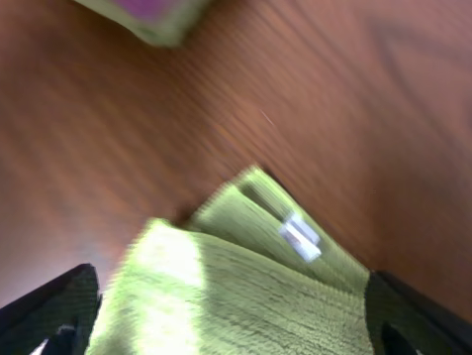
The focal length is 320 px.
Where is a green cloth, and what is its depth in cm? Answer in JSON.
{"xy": [216, 292], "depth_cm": 15.7}
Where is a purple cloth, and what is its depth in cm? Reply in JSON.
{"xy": [147, 12], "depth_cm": 17.0}
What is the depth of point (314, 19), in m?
0.223
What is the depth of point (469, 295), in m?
0.186
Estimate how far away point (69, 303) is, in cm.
7.9
